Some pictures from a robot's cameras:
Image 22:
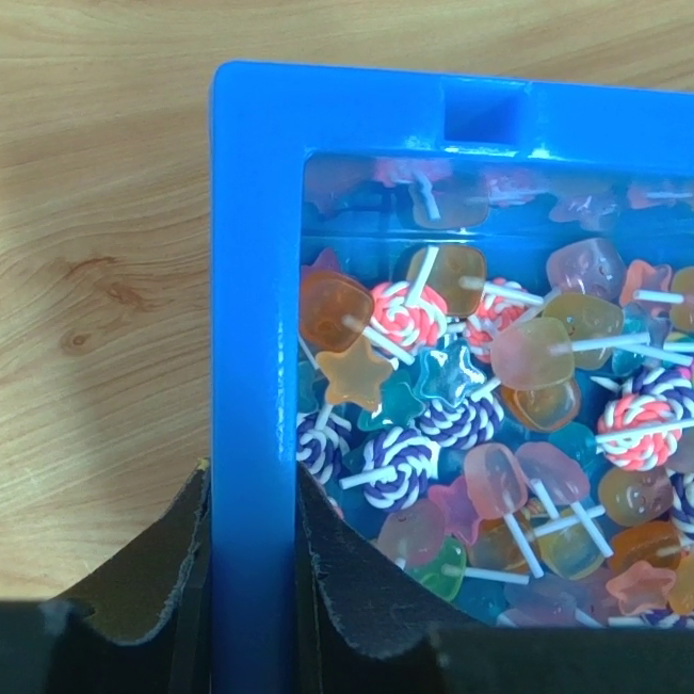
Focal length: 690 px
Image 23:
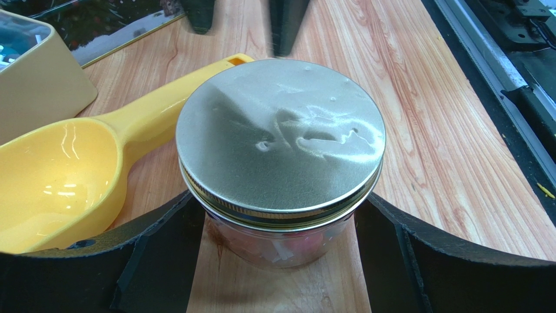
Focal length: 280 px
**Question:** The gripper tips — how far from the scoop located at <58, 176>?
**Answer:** Distance is 115 millimeters.

